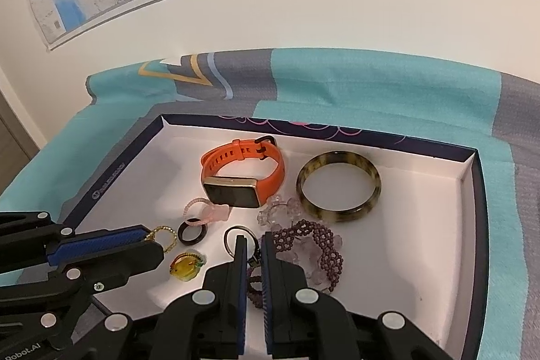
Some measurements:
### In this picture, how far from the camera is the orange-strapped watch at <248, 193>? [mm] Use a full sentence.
The estimated depth of the orange-strapped watch at <248, 193> from the camera is 193 mm.

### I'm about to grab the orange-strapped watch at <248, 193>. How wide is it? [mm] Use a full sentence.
The real-world width of the orange-strapped watch at <248, 193> is close to 61 mm.

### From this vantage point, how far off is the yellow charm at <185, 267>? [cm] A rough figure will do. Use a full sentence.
The estimated depth of the yellow charm at <185, 267> from the camera is 17 cm.

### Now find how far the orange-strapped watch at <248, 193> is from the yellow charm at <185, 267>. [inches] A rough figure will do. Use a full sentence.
A straight line from the yellow charm at <185, 267> to the orange-strapped watch at <248, 193> would be 3 in long.

